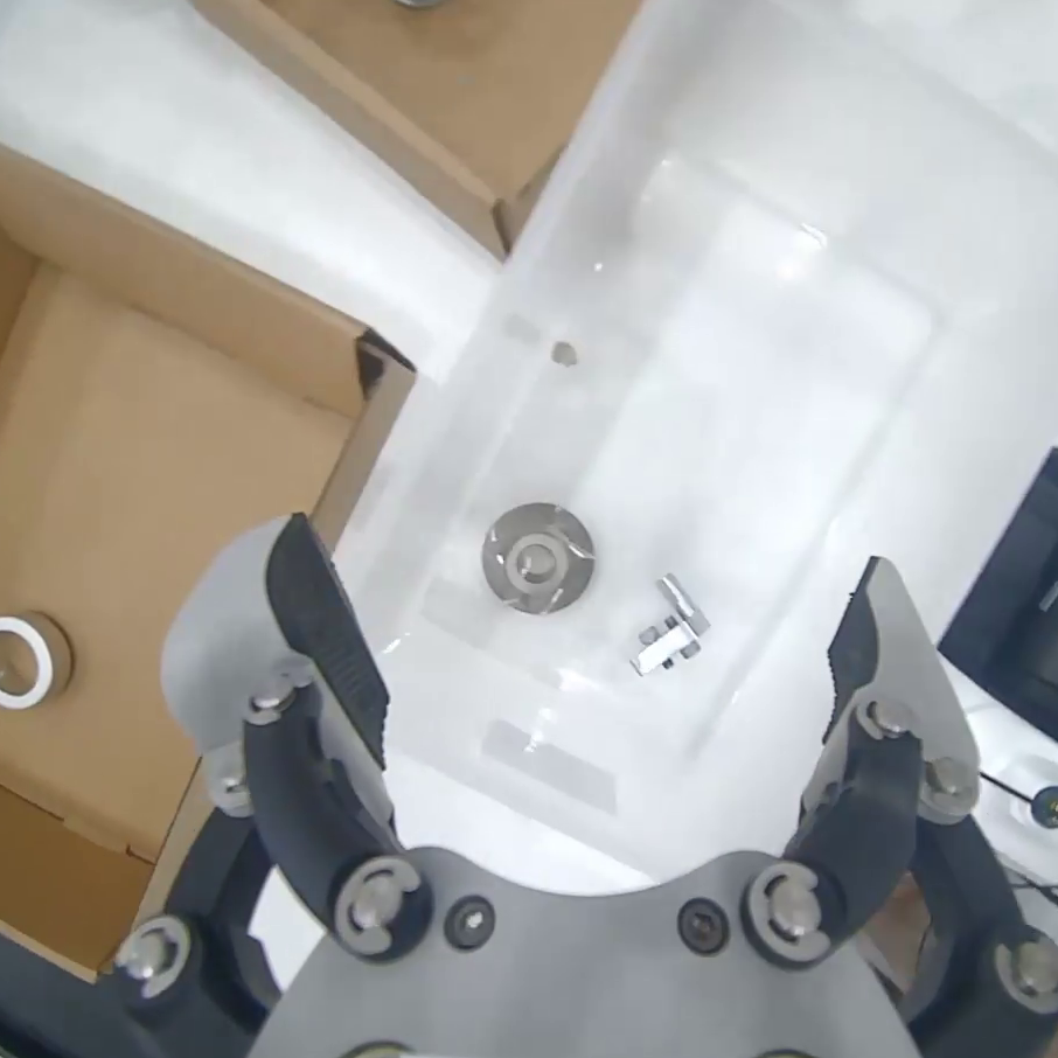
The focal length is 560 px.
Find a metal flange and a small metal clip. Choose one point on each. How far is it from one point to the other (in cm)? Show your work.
Metal flange: at (537, 559), depth ~ 27.8 cm
Small metal clip: at (672, 641), depth ~ 27.7 cm
Difference in the image plane ~ 7.8 cm
Depth difference = 27.8 - 27.7 = 0.1 cm
Straight-line distance = sqrt(difference in the image plane**2 + depth difference**2) = sqrt(7.8**2 + 0.1**2) = 7.8 cm
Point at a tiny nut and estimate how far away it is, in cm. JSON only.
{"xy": [561, 353], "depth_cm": 27.8}
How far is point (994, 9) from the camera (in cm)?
25.6
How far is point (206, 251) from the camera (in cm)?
19.8
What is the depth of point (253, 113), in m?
0.264
